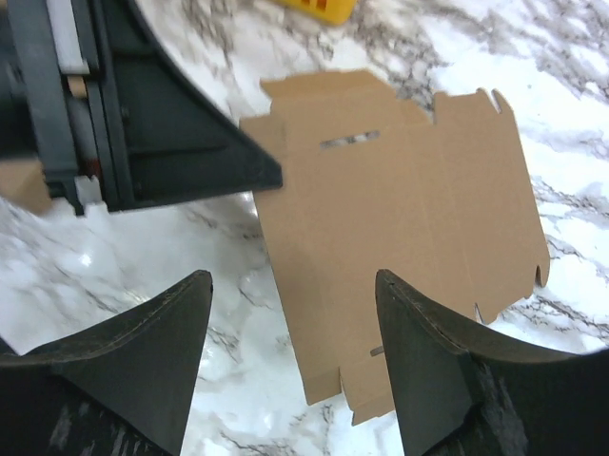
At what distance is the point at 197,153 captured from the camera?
0.170 meters

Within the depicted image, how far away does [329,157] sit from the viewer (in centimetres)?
20.8

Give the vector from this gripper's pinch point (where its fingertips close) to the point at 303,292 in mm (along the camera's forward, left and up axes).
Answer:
(55, -4, -14)

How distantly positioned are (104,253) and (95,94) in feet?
0.649

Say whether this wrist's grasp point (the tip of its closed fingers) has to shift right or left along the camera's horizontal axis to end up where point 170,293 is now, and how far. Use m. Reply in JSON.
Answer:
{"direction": "left", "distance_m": 0.037}

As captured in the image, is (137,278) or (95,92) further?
(137,278)

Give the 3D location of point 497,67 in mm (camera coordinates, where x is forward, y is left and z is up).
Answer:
(337, -173, 148)

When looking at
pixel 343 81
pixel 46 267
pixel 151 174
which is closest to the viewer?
pixel 151 174

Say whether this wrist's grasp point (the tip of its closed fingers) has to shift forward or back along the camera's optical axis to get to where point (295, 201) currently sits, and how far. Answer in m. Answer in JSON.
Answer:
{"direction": "forward", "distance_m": 0.052}

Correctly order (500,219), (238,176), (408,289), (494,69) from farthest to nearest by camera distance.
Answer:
(494,69) > (500,219) > (238,176) > (408,289)

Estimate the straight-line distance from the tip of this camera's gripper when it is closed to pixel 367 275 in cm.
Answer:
7.8

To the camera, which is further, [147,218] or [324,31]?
[324,31]

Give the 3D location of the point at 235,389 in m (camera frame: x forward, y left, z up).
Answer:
(0.282, 0.054, -0.121)

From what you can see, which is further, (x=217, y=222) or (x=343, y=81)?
(x=217, y=222)

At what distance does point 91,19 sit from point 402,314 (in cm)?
14.0

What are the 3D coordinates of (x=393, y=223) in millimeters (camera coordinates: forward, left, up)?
(220, -51, 4)

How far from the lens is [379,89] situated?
22.0 cm

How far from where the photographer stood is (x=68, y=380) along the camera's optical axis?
0.061m

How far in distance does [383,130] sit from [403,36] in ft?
0.572

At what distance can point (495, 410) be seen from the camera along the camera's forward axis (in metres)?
0.056

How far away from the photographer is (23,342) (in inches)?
11.14

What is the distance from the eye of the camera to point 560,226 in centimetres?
31.3

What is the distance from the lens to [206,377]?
283 mm

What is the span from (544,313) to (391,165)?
0.638 feet

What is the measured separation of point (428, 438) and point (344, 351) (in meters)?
0.127

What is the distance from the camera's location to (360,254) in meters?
0.213

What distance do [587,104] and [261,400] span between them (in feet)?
1.250
